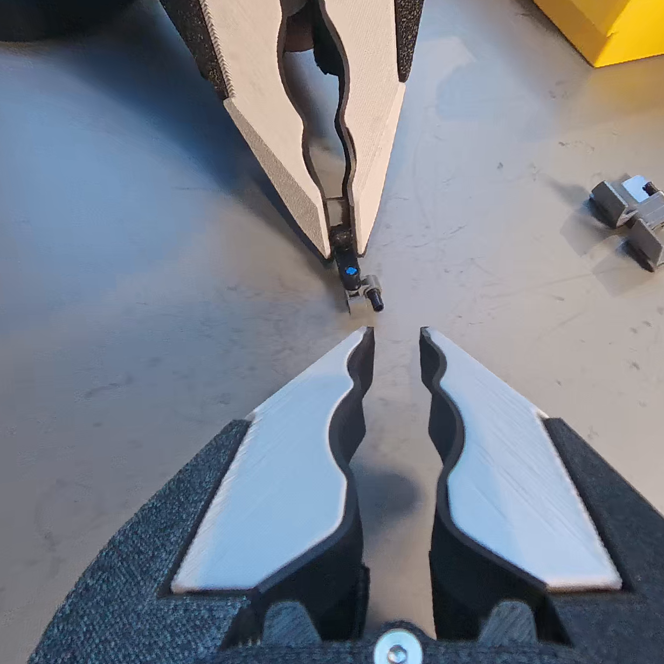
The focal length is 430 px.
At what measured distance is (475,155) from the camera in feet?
0.788

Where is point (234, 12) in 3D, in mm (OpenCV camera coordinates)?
(-28, -100, 157)

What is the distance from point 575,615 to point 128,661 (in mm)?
58

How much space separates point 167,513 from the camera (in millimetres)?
76

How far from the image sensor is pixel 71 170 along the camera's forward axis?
0.211 metres

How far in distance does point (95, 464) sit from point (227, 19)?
0.490 feet

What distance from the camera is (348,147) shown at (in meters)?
0.174

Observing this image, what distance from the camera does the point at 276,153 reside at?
0.169 m

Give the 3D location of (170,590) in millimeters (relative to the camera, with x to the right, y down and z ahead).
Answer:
(-22, 37, 63)

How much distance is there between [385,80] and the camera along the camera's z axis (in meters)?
0.166

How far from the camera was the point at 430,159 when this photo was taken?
0.773 ft

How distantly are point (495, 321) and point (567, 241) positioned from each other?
70 millimetres

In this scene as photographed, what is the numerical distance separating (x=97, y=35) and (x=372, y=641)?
0.972 feet

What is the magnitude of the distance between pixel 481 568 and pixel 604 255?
20.9 centimetres

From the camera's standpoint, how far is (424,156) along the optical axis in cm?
23.6

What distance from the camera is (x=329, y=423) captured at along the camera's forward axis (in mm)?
93

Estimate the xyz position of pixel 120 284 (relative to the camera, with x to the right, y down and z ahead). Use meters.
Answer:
(-0.078, -0.016, 0.186)
